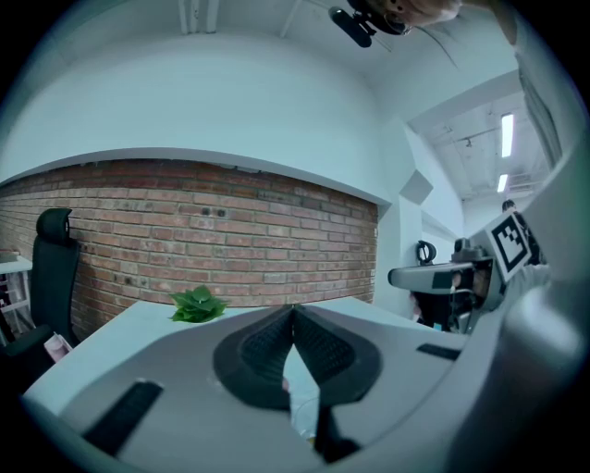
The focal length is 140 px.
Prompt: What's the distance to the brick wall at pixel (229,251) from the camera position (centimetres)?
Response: Roughly 59.7cm from the viewpoint.

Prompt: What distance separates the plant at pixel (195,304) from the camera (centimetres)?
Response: 31.2cm.

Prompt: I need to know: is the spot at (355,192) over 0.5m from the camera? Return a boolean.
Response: true

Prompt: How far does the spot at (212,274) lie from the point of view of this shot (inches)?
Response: The spot at (212,274) sits about 22.1in away.

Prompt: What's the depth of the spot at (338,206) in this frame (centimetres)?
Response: The spot at (338,206) sits about 84.8cm away.

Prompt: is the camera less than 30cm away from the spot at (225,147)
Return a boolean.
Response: false

